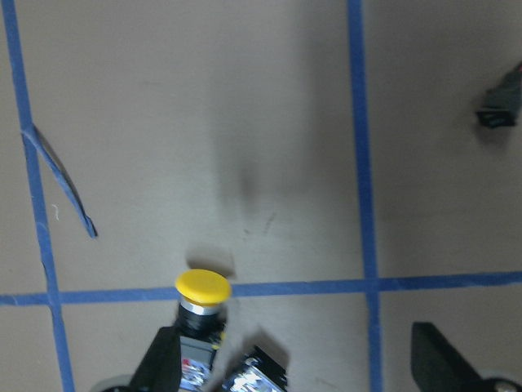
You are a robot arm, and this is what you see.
Question: I'm about to grab the yellow button. How wide is it?
Answer: Something like 3.8 cm.

Question: From where this photo was taken, how far away is the yellow button?
Answer: 25.3 cm from the camera.

